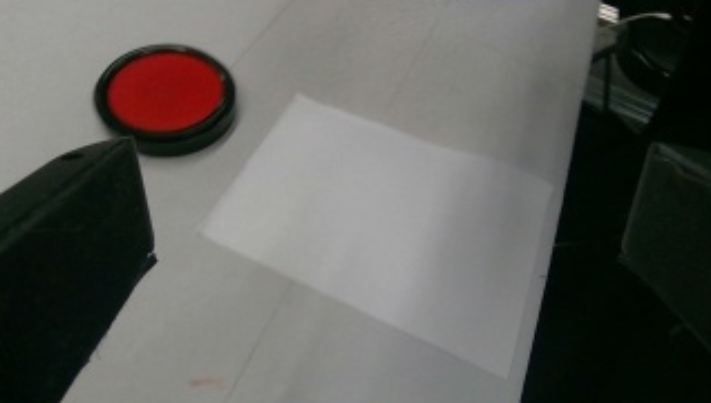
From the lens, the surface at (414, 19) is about 33 cm away.
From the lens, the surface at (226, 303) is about 21 cm away.
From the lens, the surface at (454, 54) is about 32 cm away.
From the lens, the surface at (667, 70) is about 73 cm away.
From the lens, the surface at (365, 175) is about 25 cm away.
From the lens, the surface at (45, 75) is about 26 cm away.
